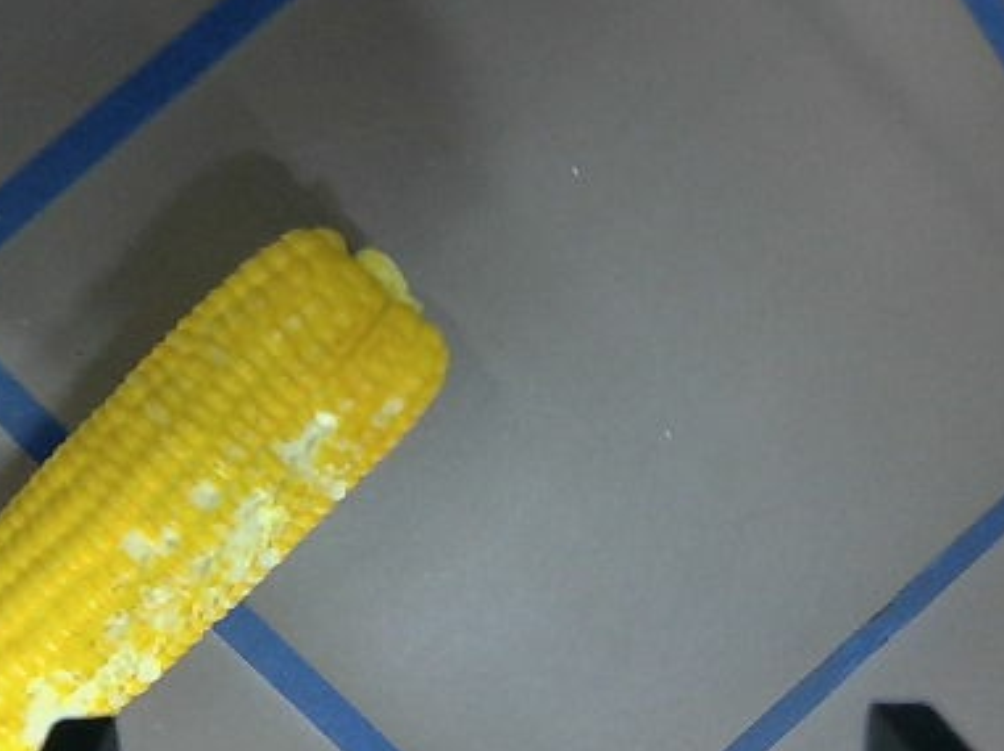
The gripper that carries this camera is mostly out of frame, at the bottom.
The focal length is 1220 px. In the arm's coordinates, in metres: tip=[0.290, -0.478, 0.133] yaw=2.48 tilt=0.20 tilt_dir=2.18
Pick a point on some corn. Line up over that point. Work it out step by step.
Corn: at (304, 370)
Where the gripper would land: (361, 493)
Gap right in the picture ≈ -0.012 m
Gap up in the picture ≈ 0.030 m
Picture right, in the arm's axes = (cos(yaw), sin(yaw)) = (cos(2.48), sin(2.48)) = (-0.789, 0.614)
Picture up, in the arm's axes = (-sin(yaw), cos(yaw)) = (-0.614, -0.789)
Move = gap right × picture right + gap up × picture up = -0.012 × (-0.789, 0.614) + 0.030 × (-0.614, -0.789) = (-0.009, -0.031) m
New position = tip + move = (0.290, -0.478) + (-0.009, -0.031) = (0.281, -0.509) m
Length of the move = √((-0.009)² + (-0.031)²) = 0.032 m
Already lined up (within 0.02 m)? 0.032 ≥ 0.02, so no
